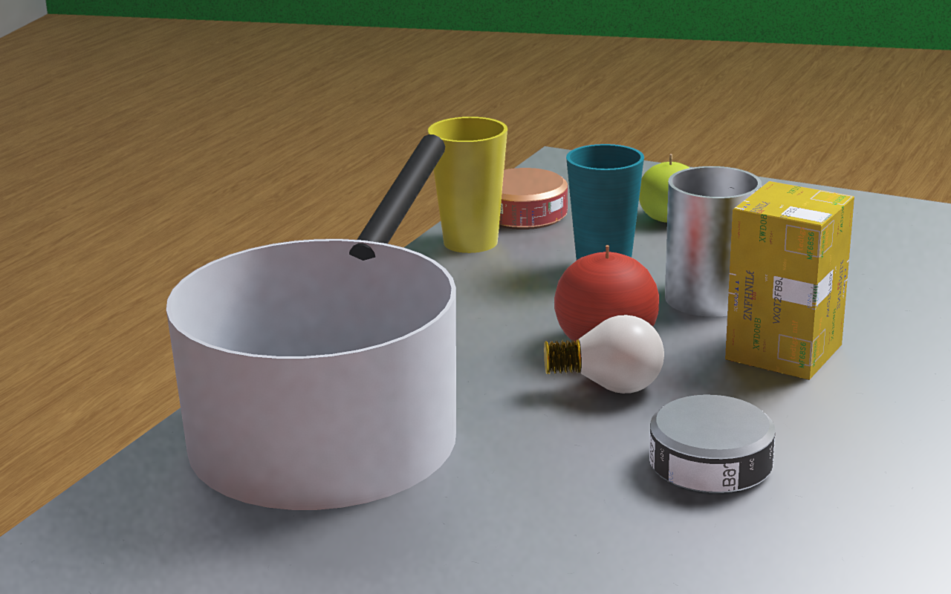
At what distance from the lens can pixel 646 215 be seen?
150.4cm

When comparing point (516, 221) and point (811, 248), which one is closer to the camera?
point (811, 248)

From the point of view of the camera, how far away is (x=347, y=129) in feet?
12.91

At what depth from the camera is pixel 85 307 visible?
117.09 inches

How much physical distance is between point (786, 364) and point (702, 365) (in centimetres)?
6.5

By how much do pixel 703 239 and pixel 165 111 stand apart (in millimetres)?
3050

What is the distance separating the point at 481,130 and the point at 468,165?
0.07 metres

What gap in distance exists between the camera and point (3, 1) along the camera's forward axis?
4849 mm

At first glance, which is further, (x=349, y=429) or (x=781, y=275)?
(x=781, y=275)

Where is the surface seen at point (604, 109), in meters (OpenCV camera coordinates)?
(0.337, -0.491, 4.038)

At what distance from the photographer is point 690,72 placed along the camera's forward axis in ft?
14.21

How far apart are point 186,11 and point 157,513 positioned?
4.17 meters

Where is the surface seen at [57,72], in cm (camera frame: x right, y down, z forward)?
(-121.2, -65.2, 447.6)

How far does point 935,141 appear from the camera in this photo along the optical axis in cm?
374.8

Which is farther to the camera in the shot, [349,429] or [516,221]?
[516,221]

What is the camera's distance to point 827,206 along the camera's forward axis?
1166 millimetres

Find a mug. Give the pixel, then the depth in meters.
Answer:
[702,236], 1.264 meters

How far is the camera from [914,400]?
115.1 cm
